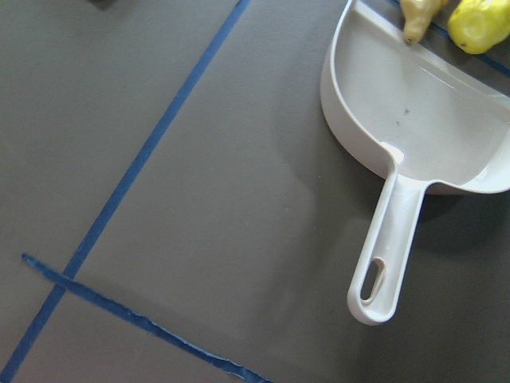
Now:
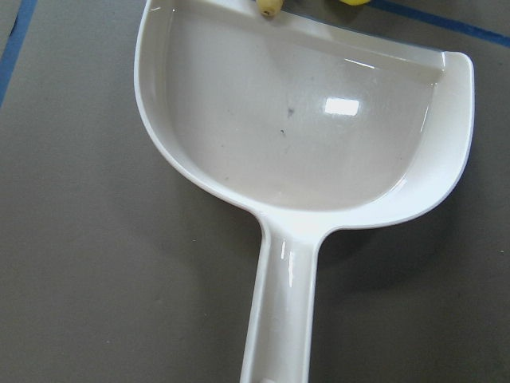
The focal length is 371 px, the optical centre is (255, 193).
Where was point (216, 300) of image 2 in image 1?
[324, 221]
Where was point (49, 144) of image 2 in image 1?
[242, 82]
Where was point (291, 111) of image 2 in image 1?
[407, 111]
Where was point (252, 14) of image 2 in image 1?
[397, 39]
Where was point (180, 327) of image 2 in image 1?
[296, 230]
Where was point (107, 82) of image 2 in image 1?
[289, 54]
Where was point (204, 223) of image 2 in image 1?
[329, 167]
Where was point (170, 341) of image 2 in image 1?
[288, 237]
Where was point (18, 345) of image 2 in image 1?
[190, 205]
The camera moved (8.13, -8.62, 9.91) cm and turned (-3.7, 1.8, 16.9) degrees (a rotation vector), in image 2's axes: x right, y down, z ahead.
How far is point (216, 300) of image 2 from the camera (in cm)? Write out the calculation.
In image 1: (324, 221)
Lens distortion: small
Corrected for the turn = (324, 221) rotated by (3.7, -1.8, -16.9) degrees = (314, 178)
Parallax in y = 178 − 300 = -122 px
Pixels from centre = 178 − 193 = -15 px
Depth = (focal length × move down − pixels from centre × move ahead) ÷ parallax = (371 × (-8.62) − (-15) × 9.91) ÷ (-122) = (-3198.02 − (-148.65)) ÷ (-122) = -3049.37 ÷ (-122) = 25.0 cm
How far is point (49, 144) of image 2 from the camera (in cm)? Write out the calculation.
In image 1: (242, 82)
Lens distortion: small
Corrected for the turn = (242, 82) rotated by (3.7, -1.8, -16.9) degrees = (194, 66)
Parallax in x = 194 − 49 = 145 px
Pixels from centre = 194 − 255 = -61 px
Depth = (focal length × move right − pixels from centre × move ahead) ÷ parallax = (371 × 8.13 − (-61) × 9.91) ÷ 145 = (3016.23 − (-604.51)) ÷ 145 = 3620.74 ÷ 145 = 25.0 cm
